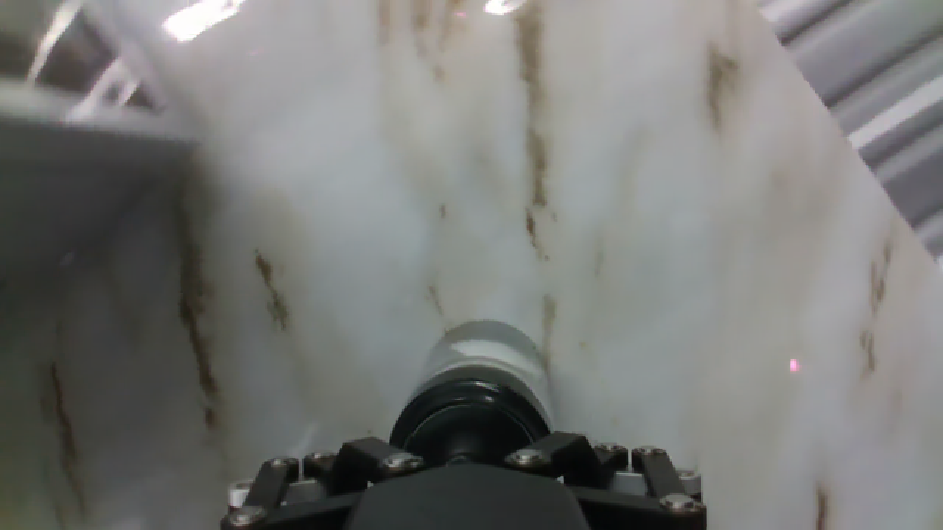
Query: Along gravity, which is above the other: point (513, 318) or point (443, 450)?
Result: point (443, 450)
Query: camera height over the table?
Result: about 34.8cm
